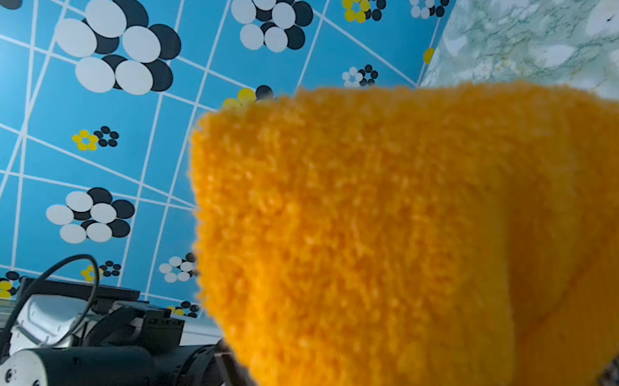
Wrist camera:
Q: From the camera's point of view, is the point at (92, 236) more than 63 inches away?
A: No
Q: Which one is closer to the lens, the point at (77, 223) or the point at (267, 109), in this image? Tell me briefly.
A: The point at (267, 109), by the look of it.
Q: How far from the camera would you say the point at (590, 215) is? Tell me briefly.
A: 2.2 inches, roughly.
